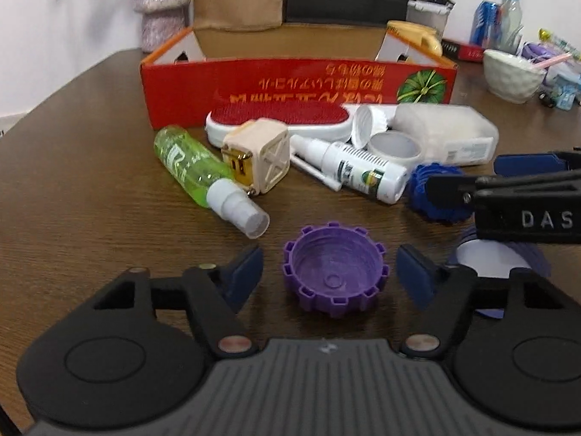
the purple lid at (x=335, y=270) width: 50 millimeters
